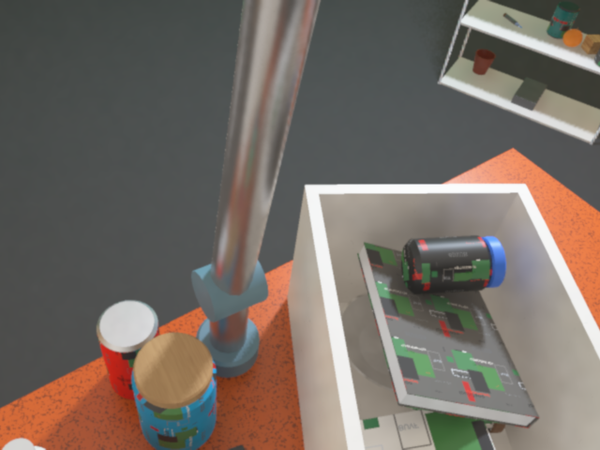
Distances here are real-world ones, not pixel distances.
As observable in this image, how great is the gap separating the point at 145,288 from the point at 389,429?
1.145 metres

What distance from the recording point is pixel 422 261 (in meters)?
0.641

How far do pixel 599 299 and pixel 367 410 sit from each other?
0.406m

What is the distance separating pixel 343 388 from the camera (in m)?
0.515

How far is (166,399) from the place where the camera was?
1.908ft

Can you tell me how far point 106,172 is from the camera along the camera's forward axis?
190.7 centimetres

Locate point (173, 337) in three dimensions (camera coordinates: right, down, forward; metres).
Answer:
(-0.133, 0.119, 0.628)

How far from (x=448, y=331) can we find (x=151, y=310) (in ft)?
1.065

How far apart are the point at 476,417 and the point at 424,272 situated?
0.495 feet

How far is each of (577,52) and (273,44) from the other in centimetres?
211.8

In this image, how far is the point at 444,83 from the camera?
7.941ft

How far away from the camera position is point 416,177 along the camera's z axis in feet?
6.706

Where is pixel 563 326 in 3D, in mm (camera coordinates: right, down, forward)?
(265, 103, 619)

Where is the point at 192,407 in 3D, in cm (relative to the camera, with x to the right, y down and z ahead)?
(-10.8, 18.4, 59.9)

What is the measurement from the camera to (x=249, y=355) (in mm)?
734

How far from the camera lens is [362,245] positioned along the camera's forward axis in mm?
747

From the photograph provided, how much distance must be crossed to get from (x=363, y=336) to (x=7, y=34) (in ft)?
7.353

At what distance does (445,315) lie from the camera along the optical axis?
0.673 metres
